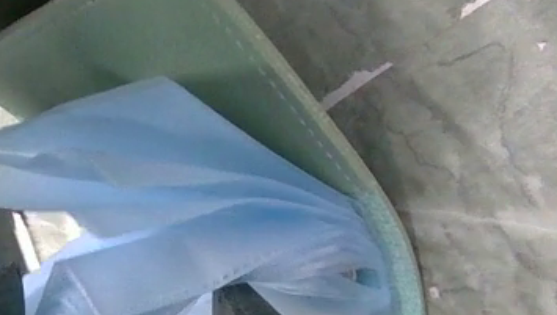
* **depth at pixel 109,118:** 13.0 centimetres
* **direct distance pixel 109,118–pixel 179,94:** 1.6 centimetres
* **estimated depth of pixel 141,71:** 12.7 centimetres
